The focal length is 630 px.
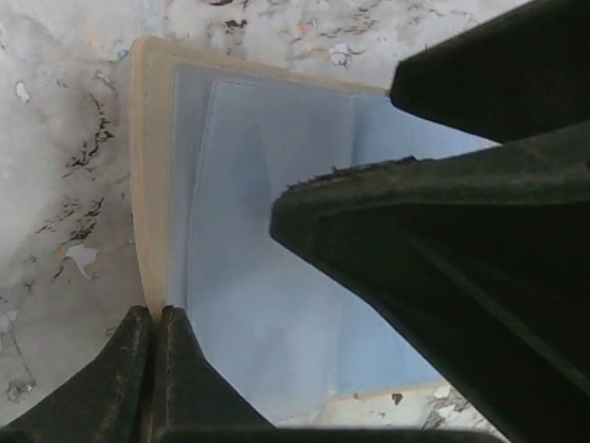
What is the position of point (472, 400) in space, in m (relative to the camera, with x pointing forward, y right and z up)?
(0.126, 0.033, -0.034)

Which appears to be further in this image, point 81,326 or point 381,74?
point 381,74

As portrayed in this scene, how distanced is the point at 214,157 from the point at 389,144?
0.066m

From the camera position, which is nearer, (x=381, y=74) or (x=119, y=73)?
(x=119, y=73)

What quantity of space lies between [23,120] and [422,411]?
0.595 feet

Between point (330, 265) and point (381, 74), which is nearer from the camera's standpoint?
point (330, 265)

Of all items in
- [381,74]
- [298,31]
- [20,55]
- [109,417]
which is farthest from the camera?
[381,74]

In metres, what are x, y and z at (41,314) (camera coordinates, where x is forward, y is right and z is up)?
(0.151, -0.065, -0.024)

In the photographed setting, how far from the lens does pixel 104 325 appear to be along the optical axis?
0.532 feet

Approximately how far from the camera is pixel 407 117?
0.212 metres

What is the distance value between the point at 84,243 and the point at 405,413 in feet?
0.469

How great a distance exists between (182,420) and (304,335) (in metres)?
0.119

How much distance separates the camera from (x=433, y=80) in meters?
0.173

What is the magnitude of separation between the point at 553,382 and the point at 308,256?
2.10 inches

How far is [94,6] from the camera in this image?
151 millimetres

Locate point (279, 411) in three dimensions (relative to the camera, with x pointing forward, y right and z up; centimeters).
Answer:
(19.8, -0.5, -6.0)

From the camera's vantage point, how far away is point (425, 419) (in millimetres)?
249

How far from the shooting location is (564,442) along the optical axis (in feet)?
0.387

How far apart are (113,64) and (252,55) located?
0.042m

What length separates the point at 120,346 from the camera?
11.0 cm

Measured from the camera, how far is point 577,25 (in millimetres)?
148

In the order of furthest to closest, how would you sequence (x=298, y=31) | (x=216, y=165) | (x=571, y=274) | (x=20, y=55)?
(x=298, y=31) > (x=216, y=165) > (x=20, y=55) > (x=571, y=274)

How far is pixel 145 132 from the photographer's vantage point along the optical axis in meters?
0.150
